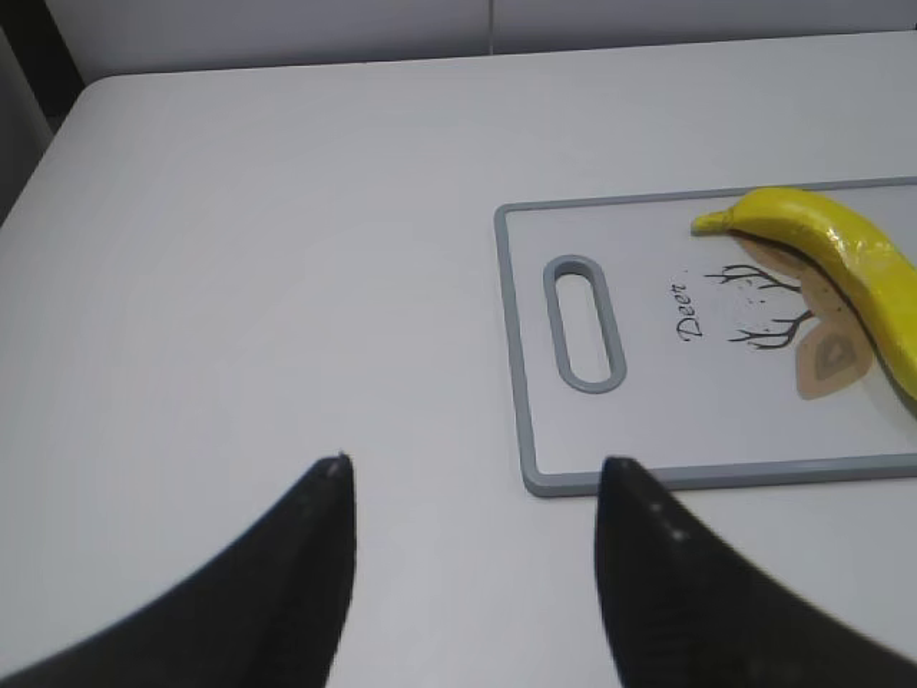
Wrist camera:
What is the depth value of the grey handle in meters? 0.479
Give your best guess for how wide the grey handle is. [meters] 0.040
What's the length of the vector from the grey handle at pixel (562,265) to the grey-rimmed board at pixel (740,430) in meters? 0.158
